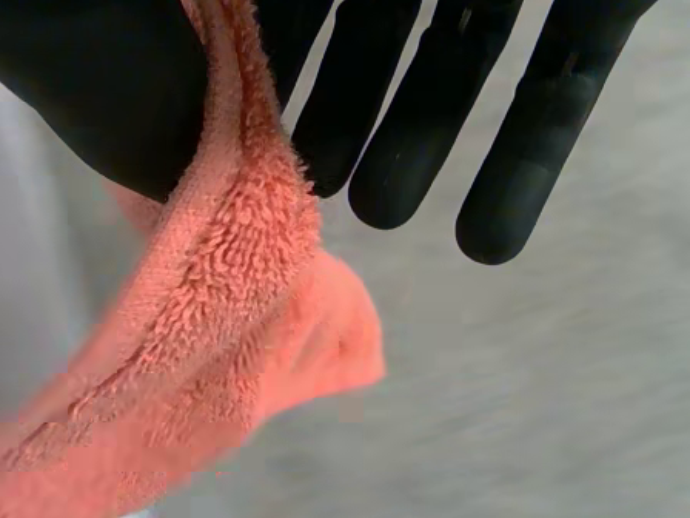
In camera coordinates, pixel (382, 450) has a depth of 56.5 centimeters.
The distance of pixel (382, 450) from pixel (616, 219) is about 30.0 centimeters.
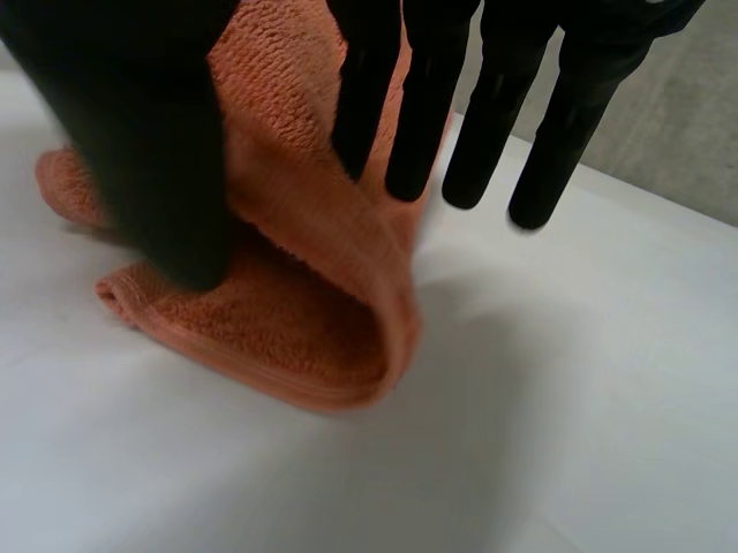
In camera coordinates, pixel (676, 235) has a depth of 37.0 centimeters.
The distance of pixel (676, 235) from pixel (680, 76) is about 25.2 centimeters.
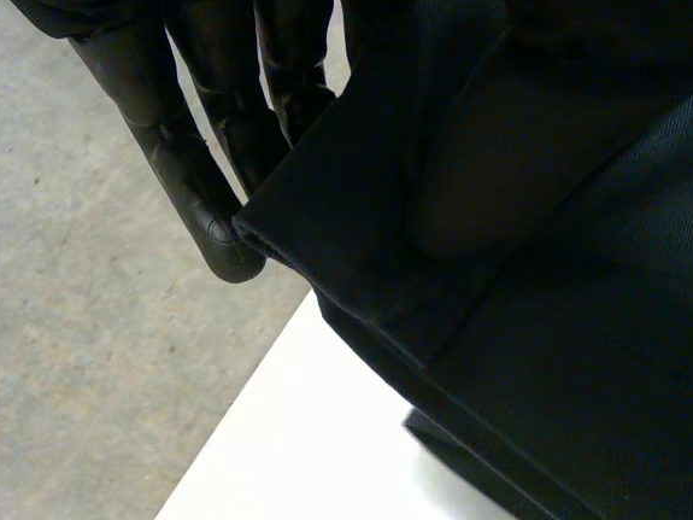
In camera coordinates, pixel (58, 485) has a depth of 51.1 centimeters.
The distance of pixel (246, 514) from pixel (69, 485) is about 25.6 centimeters.
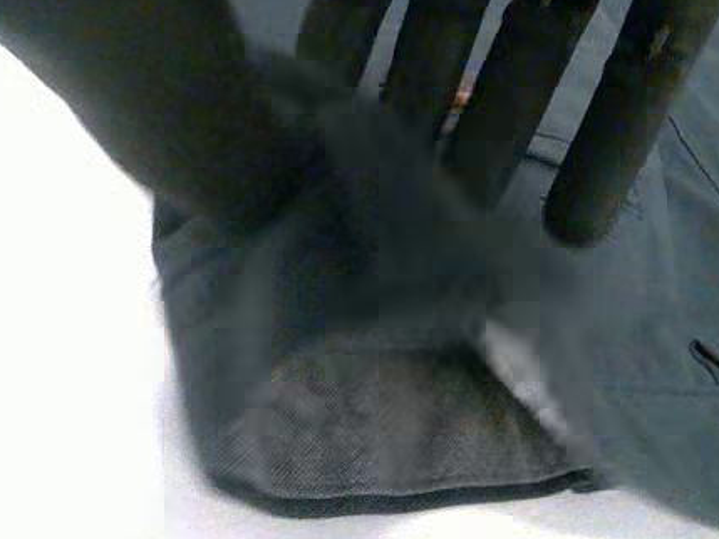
In camera coordinates, pixel (113, 474) has a depth of 23.9 centimeters.
The distance of pixel (15, 518) from pixel (67, 528) is about 1.7 centimeters.
